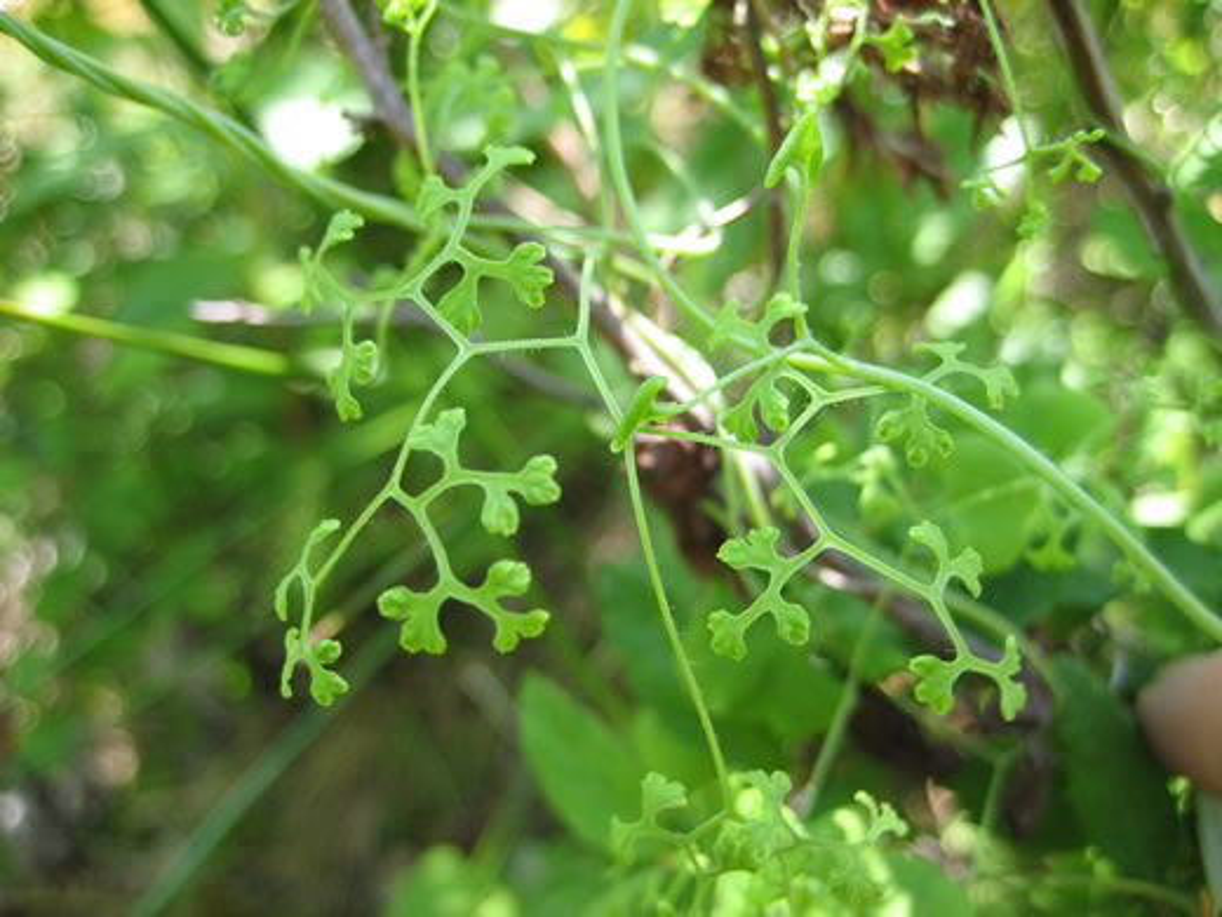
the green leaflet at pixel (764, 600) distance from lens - 16.9 centimeters
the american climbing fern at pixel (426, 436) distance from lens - 17.1 centimeters
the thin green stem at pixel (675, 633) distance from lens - 17.3 centimeters
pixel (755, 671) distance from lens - 23.0 centimeters
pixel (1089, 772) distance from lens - 22.6 centimeters
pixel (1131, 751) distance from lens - 22.7 centimeters
